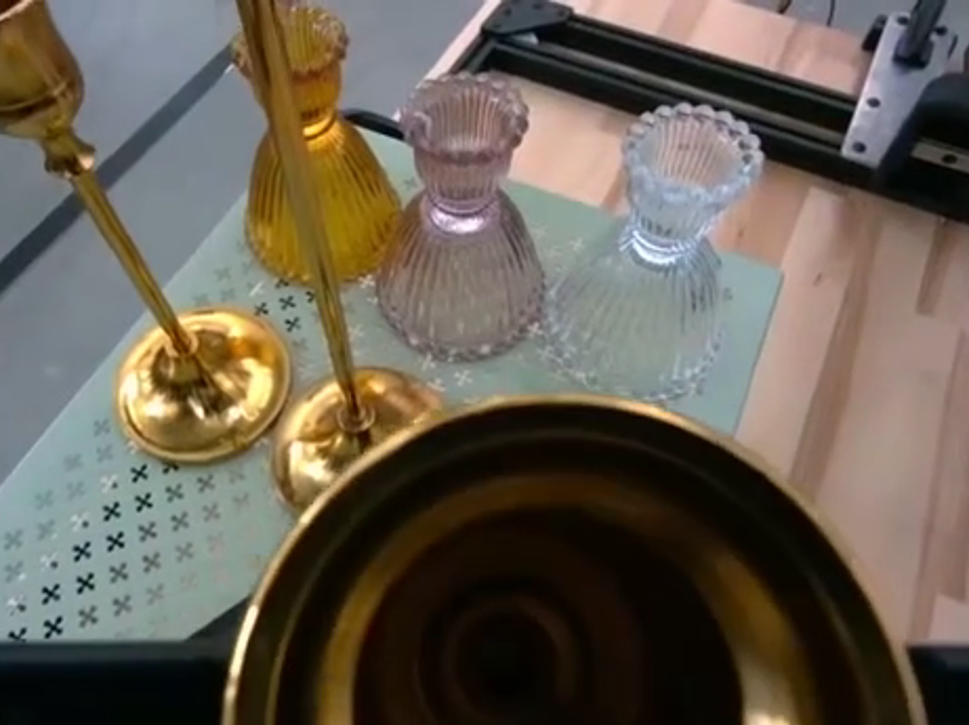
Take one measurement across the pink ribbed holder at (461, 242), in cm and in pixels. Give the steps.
Physical size ≈ 10.1 cm
Edge pixels: (460, 76), (460, 360)
Size in pixels = 360 - 76 = 284 px
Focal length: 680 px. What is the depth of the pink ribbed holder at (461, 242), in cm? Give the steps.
Depth = focal length · physical size / size in pixels = 680 · 10.1 / 284 = 24.2 cm
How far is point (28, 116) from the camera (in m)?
0.137
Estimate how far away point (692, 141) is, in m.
0.192
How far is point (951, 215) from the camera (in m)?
0.471
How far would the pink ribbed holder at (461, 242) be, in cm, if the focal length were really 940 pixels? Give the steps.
Depth = focal length · physical size / size in pixels = 940 · 10.1 / 284 = 33.4 cm
